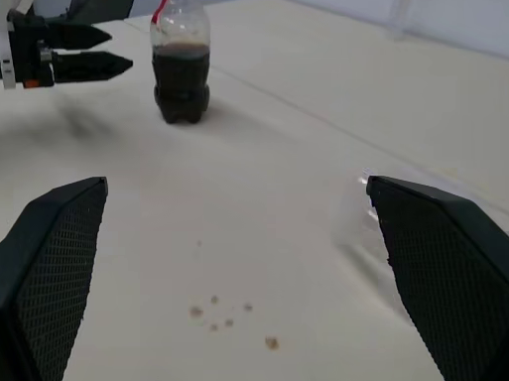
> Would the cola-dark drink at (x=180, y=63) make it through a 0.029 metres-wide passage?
No
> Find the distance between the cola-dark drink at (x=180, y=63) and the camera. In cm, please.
It's 38.2 centimetres away.
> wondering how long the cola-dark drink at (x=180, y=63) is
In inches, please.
3.0 inches.
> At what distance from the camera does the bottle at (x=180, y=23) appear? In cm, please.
Estimated at 37.2 centimetres.
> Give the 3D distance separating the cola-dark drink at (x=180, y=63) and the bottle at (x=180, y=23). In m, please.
0.037 metres or so.
